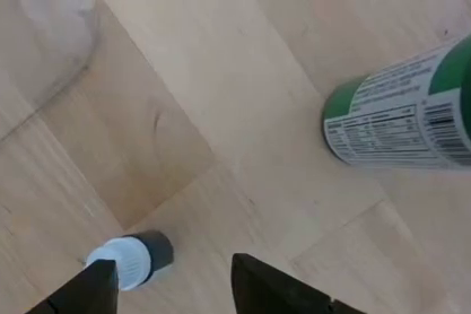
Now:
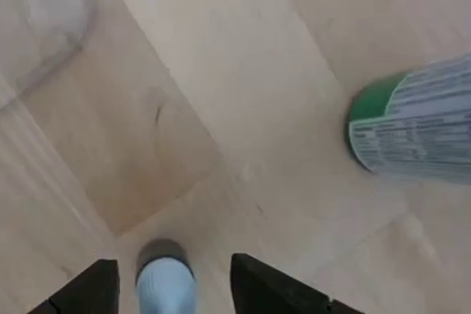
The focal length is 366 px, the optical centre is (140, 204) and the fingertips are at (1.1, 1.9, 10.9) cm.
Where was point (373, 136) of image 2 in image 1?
[342, 131]
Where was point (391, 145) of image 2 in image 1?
[356, 138]
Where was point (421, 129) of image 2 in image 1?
[375, 123]
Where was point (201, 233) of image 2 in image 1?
[199, 223]
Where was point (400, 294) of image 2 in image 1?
[381, 270]
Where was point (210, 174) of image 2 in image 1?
[205, 171]
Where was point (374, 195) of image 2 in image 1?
[352, 184]
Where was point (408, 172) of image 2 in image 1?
[374, 161]
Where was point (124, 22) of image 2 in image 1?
[124, 43]
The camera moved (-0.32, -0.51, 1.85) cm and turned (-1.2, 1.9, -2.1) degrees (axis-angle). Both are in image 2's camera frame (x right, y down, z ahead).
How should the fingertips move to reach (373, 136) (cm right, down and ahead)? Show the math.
Same point in image 1: (342, 131)
Lens distortion: small
Corrected for the turn = (342, 131) rotated by (1.2, -1.9, 2.1) degrees = (330, 132)
Disparity in x = 330 - 373 = -43 px
Pixels from centre = 330 - 140 = 190 px
Depth = (focal length * move right - pixels from centre * move ahead) / disparity = (366 * (-0.32) - 190 * 1.85) / (-43) = (-117.12 - 351.5) / (-43) = -468.62 / (-43) = 10.9 cm
Right of the camera = (x - centre x) * depth / focal length = (373 - 140) * 10.9 / 366 = 6.9 cm
Down from the camera = (y - centre y) * depth / focal length = (136 - 204) * 10.9 / 366 = -2.0 cm
Offset = (right, down, depth) - fingertips = (6.9, -2.0, 10.9) - (1.1, 1.9, 10.9) = (5.8, -3.9, 0.0) cm
Between the fingers? no
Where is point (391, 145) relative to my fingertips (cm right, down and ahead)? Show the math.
Same point in image 1: (356, 138)
Lens distortion: small
Corrected for the turn = (356, 138) rotated by (1.2, -1.9, 2.1) degrees = (343, 139)
Disparity in x = 343 - 391 = -48 px
Pixels from centre = 343 - 140 = 203 px
Depth = (focal length * move right - pixels from centre * move ahead) / disparity = (366 * (-0.32) - 203 * 1.85) / (-48) = (-117.12 - 375.55) / (-48) = -492.67 / (-48) = 10.3 cm
Right of the camera = (x - centre x) * depth / focal length = (391 - 140) * 10.3 / 366 = 7.1 cm
Down from the camera = (y - centre y) * depth / focal length = (145 - 204) * 10.3 / 366 = -1.7 cm
Offset = (right, down, depth) - fingertips = (7.1, -1.7, 10.3) - (1.1, 1.9, 10.9) = (6.0, -3.6, -0.6) cm
Between the fingers? no
